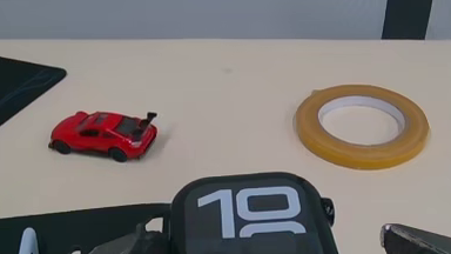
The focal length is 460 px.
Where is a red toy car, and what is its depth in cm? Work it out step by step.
Pixel: (122, 136)
Opposite edges: (51, 135), (154, 137)
Span in the image = sqrt((154 - 51)^2 + (137 - 135)^2) = 103 px
True span ≈ 9.9 cm
Depth = focal length * true span / span in the image = 460 * 9.9 / 103 = 44.2 cm
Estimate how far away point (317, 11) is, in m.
0.661
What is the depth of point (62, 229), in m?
0.122
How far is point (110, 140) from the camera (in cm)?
41.1
